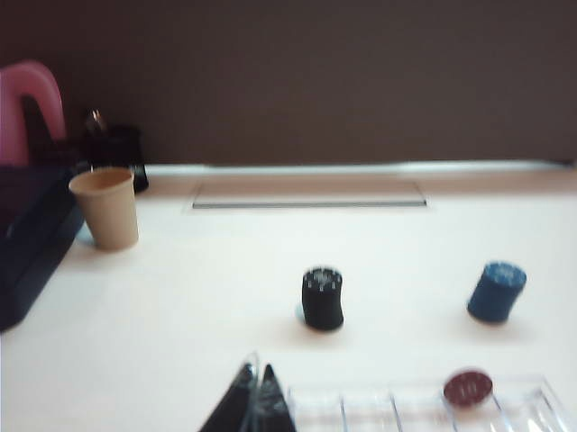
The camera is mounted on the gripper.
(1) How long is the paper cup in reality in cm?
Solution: 10.8 cm
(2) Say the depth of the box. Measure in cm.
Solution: 32.6 cm
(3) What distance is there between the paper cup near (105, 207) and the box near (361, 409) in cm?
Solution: 36.7 cm
